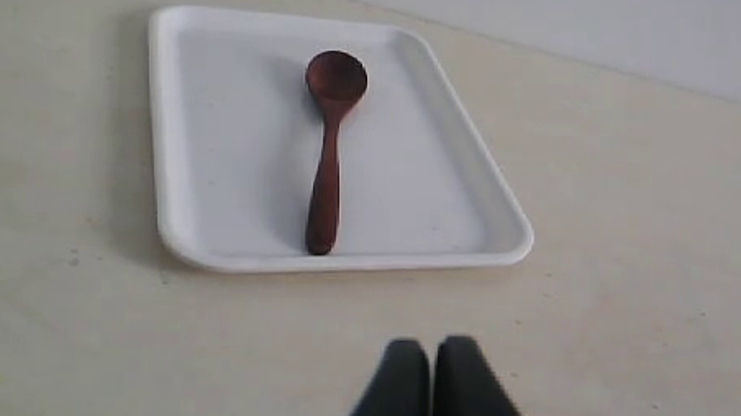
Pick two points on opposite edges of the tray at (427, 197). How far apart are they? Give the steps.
Real size ≈ 19.8 cm
Edges: (154, 139), (481, 139)
Size in the image = 481 - 154 = 327 px
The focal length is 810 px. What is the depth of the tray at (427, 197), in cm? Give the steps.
Distance from the camera = focal length * real size / size in the image = 810 * 19.8 / 327 = 49.0 cm
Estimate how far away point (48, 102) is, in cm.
45.1
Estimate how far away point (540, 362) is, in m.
0.388
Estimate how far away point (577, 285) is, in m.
0.443
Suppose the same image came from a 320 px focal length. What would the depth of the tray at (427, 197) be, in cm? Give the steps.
Distance from the camera = focal length * real size / size in the image = 320 * 19.8 / 327 = 19.4 cm
